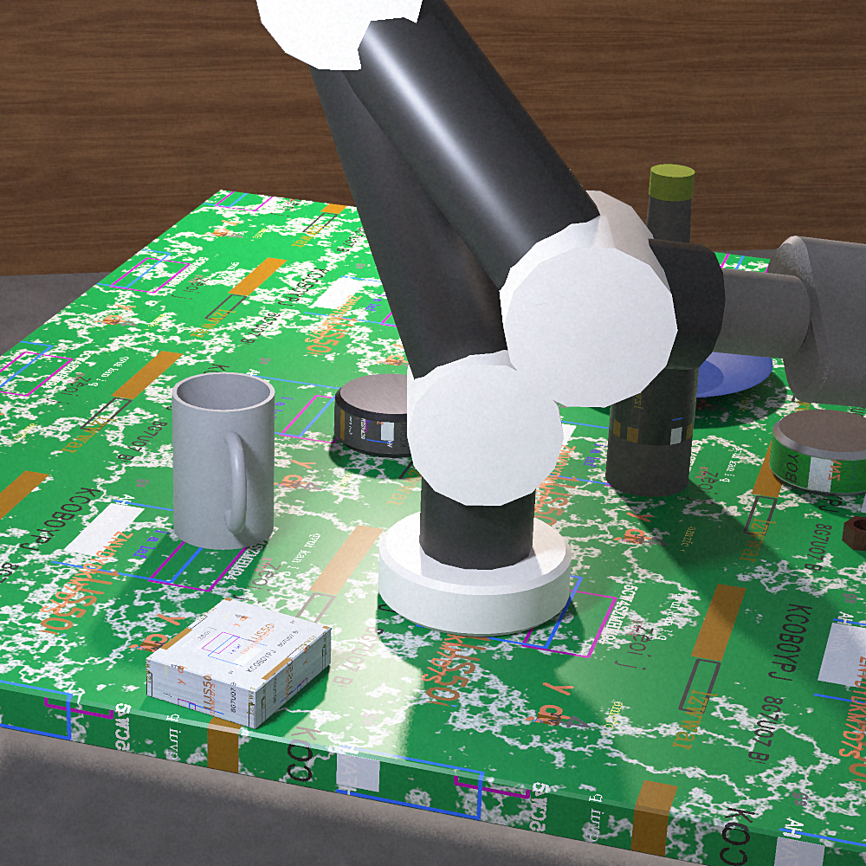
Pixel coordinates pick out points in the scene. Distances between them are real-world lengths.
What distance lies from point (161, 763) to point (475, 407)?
1431 mm

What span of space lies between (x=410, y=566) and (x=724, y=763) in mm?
243

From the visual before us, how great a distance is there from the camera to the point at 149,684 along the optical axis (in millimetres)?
1256

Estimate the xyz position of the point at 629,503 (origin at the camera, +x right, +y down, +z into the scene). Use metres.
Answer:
(0.138, 0.050, 1.523)

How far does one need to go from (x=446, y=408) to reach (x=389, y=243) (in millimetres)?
103

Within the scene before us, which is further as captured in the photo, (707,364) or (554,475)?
(707,364)

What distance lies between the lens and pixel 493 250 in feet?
3.914

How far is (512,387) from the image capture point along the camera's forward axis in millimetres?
1280

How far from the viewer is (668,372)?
58.94 inches

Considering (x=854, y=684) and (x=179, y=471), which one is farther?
(x=179, y=471)

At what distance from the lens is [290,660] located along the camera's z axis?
4.110 feet

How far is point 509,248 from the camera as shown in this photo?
118.5 cm

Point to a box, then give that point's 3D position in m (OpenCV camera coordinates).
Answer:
(239,662), at (-0.112, 0.133, 1.248)

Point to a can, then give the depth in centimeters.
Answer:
(821, 452), 153.4 centimeters

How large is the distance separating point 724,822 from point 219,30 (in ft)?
10.155

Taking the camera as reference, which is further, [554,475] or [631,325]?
[554,475]

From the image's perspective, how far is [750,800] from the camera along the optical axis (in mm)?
1183

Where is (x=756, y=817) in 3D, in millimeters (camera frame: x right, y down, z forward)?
(174, 208, 1167)

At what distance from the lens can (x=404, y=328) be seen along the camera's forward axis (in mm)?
1297
